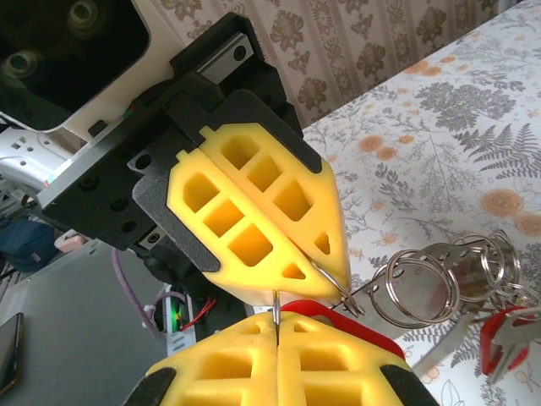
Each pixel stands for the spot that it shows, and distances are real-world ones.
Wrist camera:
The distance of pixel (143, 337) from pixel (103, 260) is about 24.2 cm.
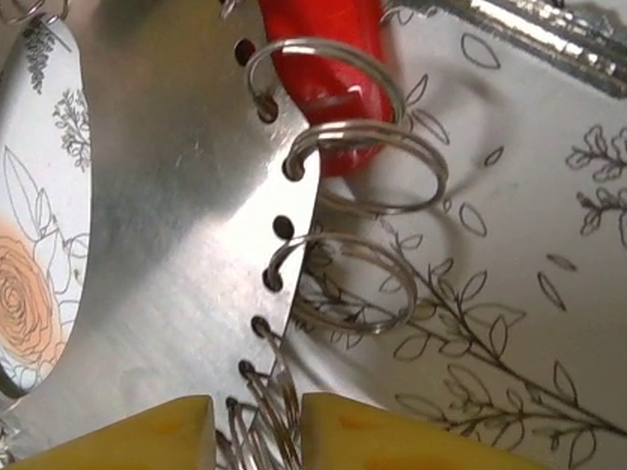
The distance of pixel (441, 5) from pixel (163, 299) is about 7.6 cm.
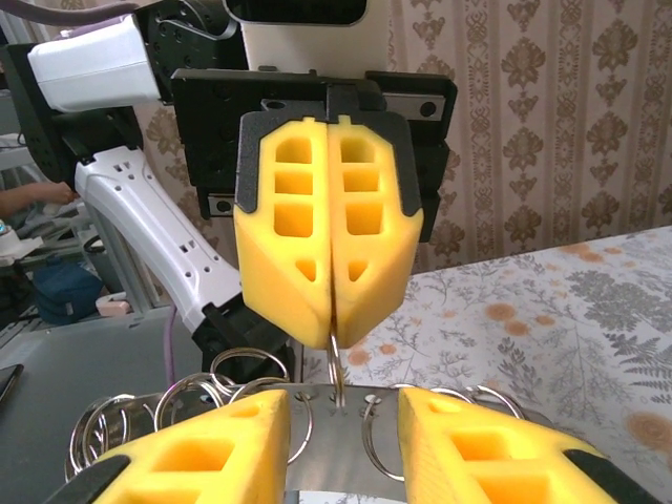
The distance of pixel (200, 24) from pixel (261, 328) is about 26.5 cm.
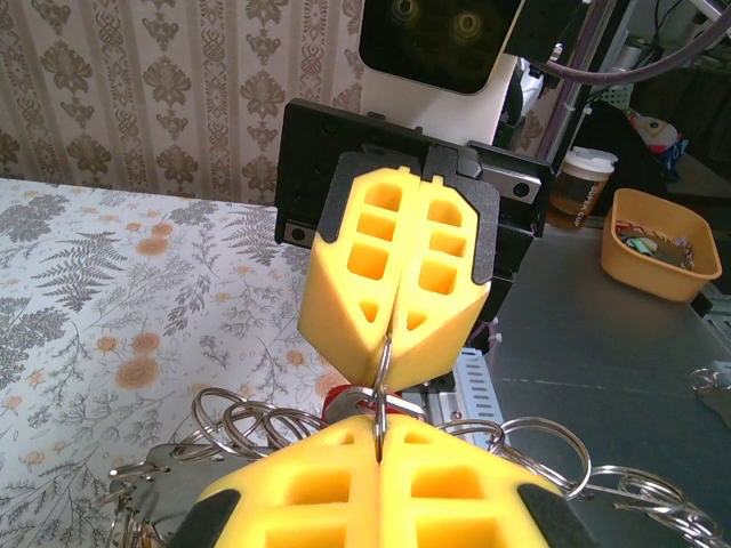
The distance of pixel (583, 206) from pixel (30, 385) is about 83.0 cm.
